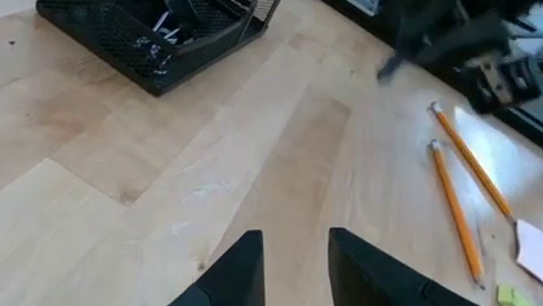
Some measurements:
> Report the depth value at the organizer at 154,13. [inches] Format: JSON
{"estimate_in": 11.6}
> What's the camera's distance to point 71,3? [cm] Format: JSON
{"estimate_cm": 27.2}
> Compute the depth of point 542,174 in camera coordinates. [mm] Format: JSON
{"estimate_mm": 543}
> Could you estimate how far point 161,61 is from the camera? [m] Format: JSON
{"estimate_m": 0.262}
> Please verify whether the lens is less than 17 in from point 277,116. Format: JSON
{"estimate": true}
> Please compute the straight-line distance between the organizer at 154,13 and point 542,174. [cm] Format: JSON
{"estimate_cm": 51.1}
